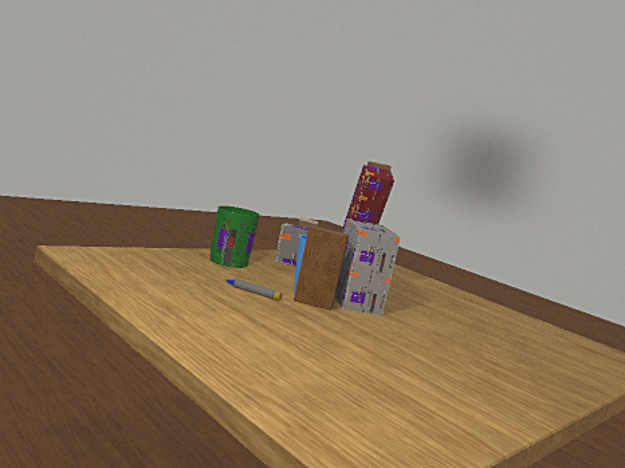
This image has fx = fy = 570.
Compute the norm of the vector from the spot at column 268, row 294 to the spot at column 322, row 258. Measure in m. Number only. 0.10
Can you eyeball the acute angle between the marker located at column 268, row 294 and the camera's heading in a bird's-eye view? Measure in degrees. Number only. 71
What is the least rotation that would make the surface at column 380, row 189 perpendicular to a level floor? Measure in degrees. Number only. 23
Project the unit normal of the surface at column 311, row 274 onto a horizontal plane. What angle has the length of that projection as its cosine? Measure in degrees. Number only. 0
